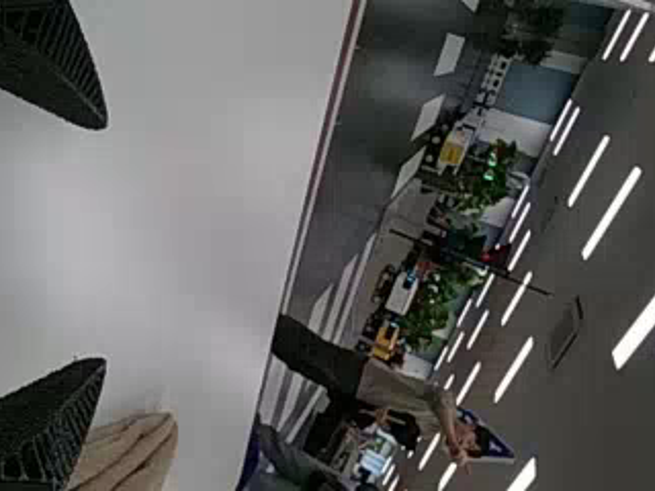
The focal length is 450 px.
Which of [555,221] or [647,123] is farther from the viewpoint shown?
[555,221]

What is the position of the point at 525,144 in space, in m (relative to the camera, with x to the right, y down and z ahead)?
(4.136, -2.144, 9.756)

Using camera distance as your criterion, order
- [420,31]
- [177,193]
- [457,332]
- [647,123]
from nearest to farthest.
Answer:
[177,193] < [420,31] < [647,123] < [457,332]

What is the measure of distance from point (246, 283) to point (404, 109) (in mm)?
4908

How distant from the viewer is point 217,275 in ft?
1.490

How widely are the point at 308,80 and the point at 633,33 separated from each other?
9.881m

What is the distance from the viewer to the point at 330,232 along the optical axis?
431.7cm

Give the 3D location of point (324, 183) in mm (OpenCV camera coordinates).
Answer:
(-35, -509, 3632)

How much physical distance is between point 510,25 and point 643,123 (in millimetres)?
5013

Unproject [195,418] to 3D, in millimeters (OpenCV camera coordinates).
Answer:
(-170, 222, 553)

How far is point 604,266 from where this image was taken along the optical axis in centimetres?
506.6

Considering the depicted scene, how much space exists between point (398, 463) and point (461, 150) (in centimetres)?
642.3

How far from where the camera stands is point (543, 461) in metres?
4.576

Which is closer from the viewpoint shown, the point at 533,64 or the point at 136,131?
the point at 136,131

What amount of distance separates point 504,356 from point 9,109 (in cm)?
787.8

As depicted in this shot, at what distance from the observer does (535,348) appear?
20.004ft

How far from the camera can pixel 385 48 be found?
3690mm

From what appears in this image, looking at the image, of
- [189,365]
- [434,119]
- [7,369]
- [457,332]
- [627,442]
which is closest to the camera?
[7,369]

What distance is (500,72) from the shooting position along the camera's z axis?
9.829 meters

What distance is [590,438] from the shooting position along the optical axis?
3925 millimetres

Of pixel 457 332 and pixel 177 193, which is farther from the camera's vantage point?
pixel 457 332

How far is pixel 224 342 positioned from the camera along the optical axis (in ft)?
1.785

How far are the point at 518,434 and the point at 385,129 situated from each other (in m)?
3.873
